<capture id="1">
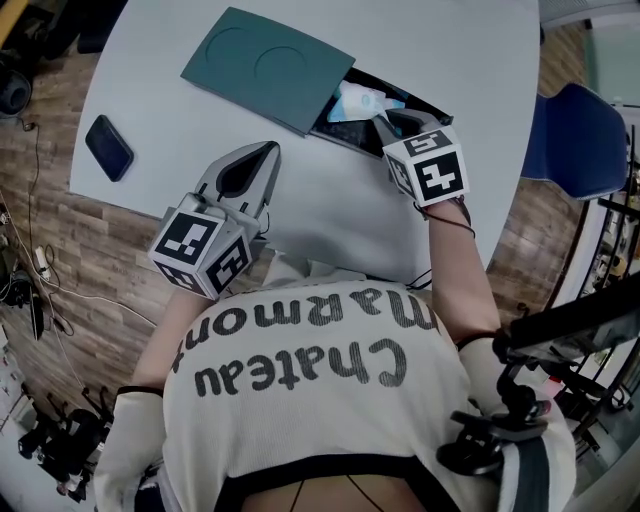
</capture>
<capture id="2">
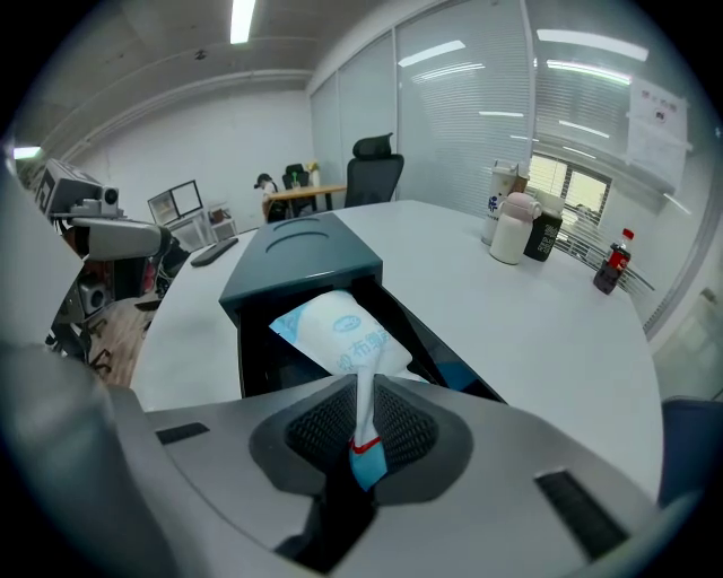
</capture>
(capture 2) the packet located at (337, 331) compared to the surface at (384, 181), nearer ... The packet located at (337, 331)
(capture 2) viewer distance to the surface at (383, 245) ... 35.1 cm
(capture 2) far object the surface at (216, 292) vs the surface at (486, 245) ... The surface at (486, 245)
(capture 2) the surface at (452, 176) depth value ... 101.5 cm
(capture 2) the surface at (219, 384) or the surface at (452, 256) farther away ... The surface at (452, 256)
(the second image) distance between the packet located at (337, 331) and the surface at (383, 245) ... 26.5 cm
